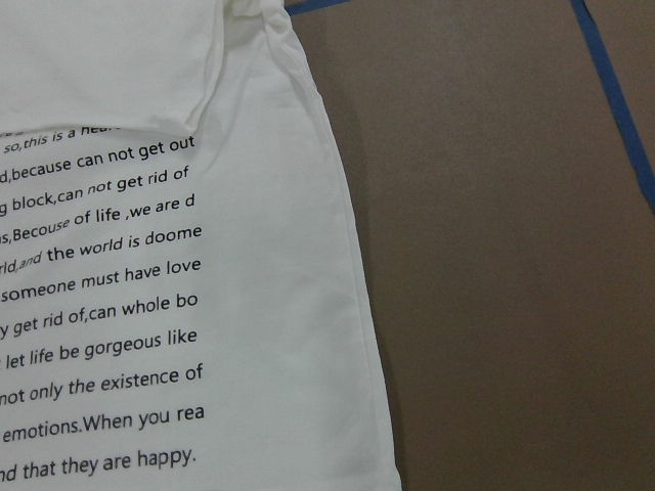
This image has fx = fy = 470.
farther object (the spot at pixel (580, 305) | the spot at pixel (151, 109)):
the spot at pixel (151, 109)
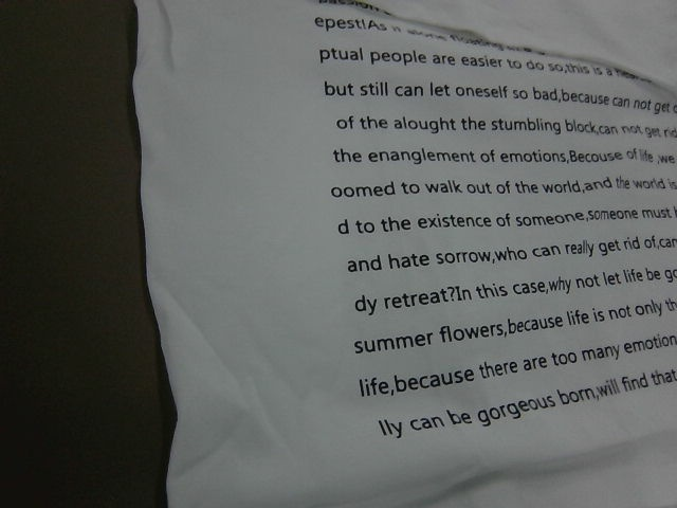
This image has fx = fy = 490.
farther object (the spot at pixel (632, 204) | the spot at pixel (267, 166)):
the spot at pixel (632, 204)
